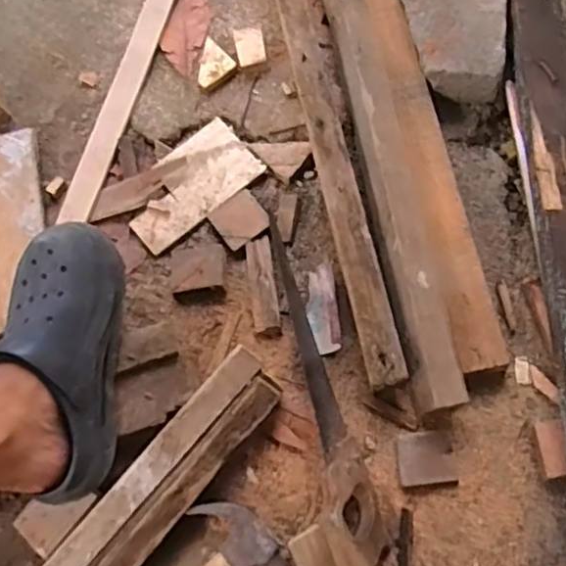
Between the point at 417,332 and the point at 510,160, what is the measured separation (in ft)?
0.97

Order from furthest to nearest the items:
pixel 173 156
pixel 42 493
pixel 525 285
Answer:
pixel 173 156 > pixel 525 285 > pixel 42 493

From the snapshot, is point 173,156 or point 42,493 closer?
point 42,493

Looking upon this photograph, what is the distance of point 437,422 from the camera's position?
70.9 centimetres

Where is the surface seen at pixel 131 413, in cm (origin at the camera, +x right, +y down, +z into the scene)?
(-15.9, 13.8, 73.7)

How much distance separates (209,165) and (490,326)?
40.9cm

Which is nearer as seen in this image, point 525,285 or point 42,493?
point 42,493

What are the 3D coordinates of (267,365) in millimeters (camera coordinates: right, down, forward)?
(-16, 92, 756)

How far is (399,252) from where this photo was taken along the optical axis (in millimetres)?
710

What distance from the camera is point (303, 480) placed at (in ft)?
2.37

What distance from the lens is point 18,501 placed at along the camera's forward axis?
2.538 ft

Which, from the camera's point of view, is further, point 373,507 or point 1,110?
point 1,110

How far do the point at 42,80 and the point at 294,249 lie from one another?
0.44 m

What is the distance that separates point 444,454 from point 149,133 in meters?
0.55

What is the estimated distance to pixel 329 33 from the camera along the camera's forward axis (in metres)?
0.87

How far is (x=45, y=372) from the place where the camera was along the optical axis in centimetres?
64.7

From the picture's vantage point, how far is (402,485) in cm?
68.9

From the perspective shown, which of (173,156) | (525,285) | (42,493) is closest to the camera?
(42,493)

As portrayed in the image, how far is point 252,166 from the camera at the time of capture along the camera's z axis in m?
0.85

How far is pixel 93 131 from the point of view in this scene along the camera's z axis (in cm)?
89.7

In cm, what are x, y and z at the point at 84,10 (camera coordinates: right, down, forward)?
(-28.6, -39.6, 96.4)

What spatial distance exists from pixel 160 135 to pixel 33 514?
471mm

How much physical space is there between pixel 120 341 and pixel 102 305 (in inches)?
2.78
